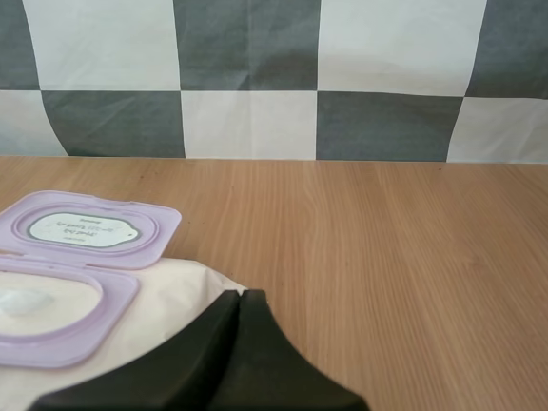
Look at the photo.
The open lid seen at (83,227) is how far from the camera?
Estimated at 9.5 inches.
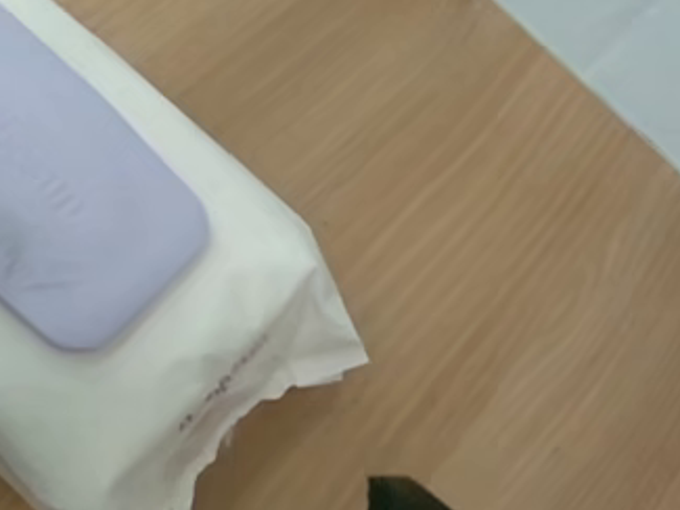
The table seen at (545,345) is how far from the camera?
Estimated at 14.3 inches.
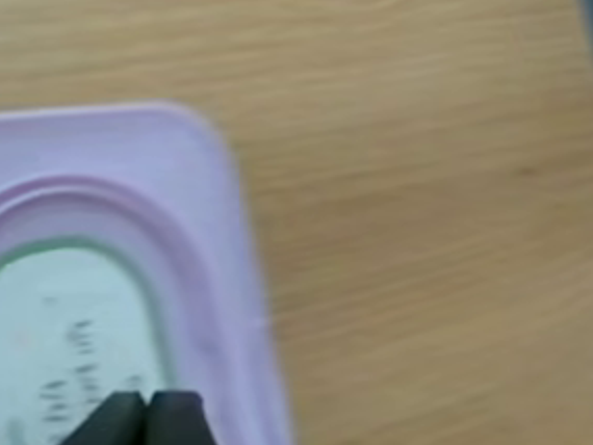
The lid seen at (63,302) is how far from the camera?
Estimated at 4.9 inches.
